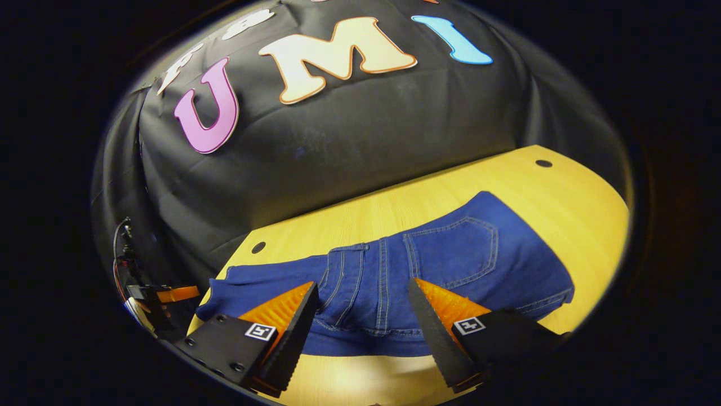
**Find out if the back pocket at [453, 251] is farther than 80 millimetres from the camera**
Yes

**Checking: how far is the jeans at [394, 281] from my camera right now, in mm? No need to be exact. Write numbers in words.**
One hundred ninety-four millimetres

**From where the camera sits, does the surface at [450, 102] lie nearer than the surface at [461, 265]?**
No

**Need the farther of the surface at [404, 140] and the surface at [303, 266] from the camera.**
The surface at [404, 140]

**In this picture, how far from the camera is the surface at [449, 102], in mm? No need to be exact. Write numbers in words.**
Three hundred fifty millimetres

